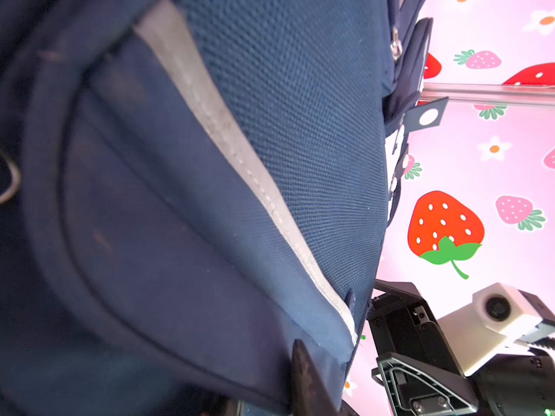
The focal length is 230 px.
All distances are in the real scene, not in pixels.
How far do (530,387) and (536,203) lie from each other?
1.737ft

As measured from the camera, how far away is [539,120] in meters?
0.59

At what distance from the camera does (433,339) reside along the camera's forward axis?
232 mm

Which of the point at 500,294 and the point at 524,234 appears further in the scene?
the point at 524,234

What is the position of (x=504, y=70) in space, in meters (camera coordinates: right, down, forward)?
(0.525, -0.296, 0.575)

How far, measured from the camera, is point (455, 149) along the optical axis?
2.200 ft

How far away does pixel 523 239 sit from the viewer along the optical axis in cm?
57.0

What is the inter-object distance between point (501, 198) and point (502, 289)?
54.5 cm

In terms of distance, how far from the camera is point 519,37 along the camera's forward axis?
49.1 centimetres

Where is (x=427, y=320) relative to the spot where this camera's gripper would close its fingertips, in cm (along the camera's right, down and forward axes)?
(16.5, 5.9, 16.0)

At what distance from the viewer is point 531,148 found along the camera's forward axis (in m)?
0.59

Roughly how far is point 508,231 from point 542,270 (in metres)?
0.10

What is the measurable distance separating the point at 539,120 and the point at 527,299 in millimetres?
627

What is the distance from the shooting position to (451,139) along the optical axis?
0.68m

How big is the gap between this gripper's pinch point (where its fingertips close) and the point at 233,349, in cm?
2.8

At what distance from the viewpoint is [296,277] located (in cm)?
9.7

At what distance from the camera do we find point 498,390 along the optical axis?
0.776 ft

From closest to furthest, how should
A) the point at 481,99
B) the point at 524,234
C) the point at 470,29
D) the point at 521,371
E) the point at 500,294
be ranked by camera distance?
the point at 500,294 → the point at 521,371 → the point at 470,29 → the point at 524,234 → the point at 481,99

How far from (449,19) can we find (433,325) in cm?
56.7

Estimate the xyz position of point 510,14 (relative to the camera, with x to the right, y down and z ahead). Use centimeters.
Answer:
(42.3, -32.8, 45.7)

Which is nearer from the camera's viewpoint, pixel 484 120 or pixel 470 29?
pixel 470 29

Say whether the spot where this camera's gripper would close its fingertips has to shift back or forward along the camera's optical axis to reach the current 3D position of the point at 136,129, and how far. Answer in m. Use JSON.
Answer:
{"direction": "back", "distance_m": 0.046}

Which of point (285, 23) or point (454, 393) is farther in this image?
point (454, 393)

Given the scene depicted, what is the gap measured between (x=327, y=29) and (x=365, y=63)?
0.103 feet

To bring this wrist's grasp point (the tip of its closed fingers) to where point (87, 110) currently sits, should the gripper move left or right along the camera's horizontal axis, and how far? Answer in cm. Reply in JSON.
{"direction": "left", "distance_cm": 3.2}

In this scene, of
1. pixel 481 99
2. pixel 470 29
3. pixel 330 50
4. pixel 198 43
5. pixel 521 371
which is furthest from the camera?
pixel 481 99

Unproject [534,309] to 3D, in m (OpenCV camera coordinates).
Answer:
(0.211, 0.078, 0.196)
